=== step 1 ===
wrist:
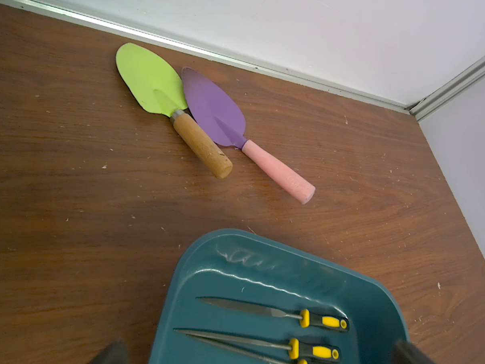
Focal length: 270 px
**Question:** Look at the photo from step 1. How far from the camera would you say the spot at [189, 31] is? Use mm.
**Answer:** Around 391 mm.

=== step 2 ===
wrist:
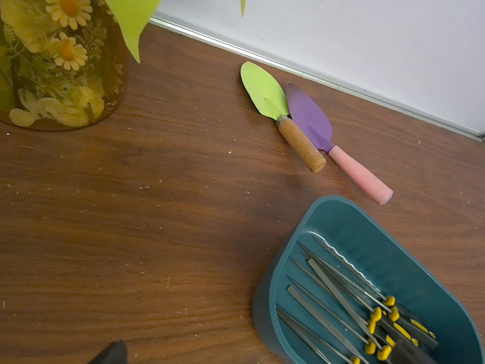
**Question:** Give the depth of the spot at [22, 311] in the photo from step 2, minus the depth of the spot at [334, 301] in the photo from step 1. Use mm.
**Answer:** -94 mm.

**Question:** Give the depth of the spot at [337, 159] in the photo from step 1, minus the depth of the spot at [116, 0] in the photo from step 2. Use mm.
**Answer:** 326 mm.

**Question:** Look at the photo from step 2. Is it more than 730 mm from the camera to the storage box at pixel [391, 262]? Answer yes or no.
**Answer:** No.

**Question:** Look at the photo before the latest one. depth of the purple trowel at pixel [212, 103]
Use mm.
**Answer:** Around 353 mm.

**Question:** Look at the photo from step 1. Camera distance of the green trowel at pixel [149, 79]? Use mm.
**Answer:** Around 327 mm.

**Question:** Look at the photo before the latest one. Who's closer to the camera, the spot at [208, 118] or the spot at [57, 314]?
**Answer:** The spot at [57, 314].

